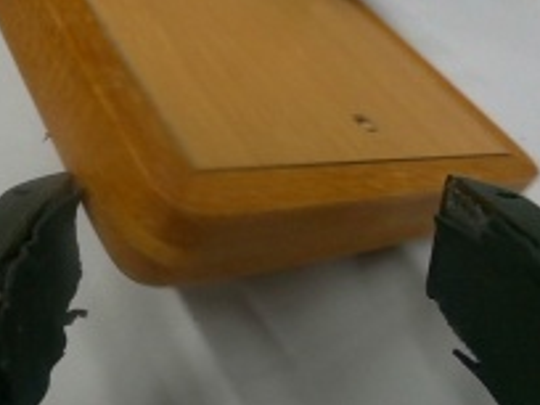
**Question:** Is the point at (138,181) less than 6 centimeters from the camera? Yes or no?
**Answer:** no

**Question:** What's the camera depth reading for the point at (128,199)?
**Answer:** about 8.1 centimeters

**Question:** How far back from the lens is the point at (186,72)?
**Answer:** about 9.7 centimeters

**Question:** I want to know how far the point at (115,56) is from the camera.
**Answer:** about 8.9 centimeters

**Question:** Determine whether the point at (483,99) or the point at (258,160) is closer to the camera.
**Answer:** the point at (258,160)

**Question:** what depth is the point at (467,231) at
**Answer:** about 9.2 centimeters

